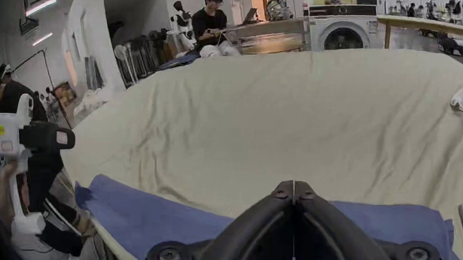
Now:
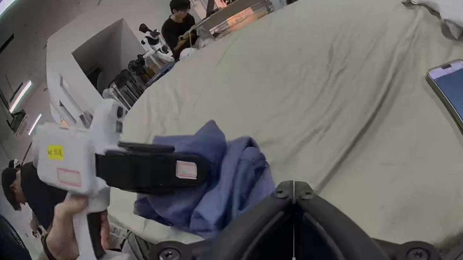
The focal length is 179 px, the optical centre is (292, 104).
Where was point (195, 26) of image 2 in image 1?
[228, 29]
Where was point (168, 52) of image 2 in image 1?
[191, 39]
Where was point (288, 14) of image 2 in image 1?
[334, 65]
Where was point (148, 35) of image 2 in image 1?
[179, 14]
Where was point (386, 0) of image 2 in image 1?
[434, 93]
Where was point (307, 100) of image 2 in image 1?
[351, 196]
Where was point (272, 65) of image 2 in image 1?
[314, 130]
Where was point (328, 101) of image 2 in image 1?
[372, 207]
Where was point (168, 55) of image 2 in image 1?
[190, 41]
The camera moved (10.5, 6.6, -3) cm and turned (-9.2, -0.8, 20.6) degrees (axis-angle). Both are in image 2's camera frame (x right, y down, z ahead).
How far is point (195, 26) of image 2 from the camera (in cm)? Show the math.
In image 1: (228, 29)
Lens distortion: too large to triangulate
Depth by eye ≈ 159.7 cm
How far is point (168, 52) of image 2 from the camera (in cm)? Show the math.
In image 1: (191, 39)
Lens distortion: too large to triangulate
Depth by eye ≈ 336.8 cm
